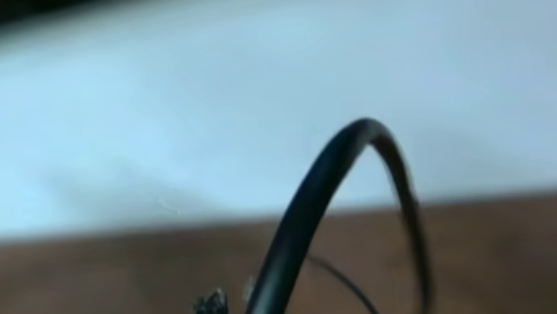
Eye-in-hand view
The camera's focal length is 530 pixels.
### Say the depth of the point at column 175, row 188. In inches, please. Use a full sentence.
The camera sees the point at column 175, row 188 at a depth of 33.0 inches.

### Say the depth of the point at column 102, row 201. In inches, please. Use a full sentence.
The camera sees the point at column 102, row 201 at a depth of 34.8 inches.

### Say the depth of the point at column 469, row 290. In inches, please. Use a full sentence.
The camera sees the point at column 469, row 290 at a depth of 26.3 inches.

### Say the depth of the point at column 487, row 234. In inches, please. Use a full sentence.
The camera sees the point at column 487, row 234 at a depth of 28.4 inches.

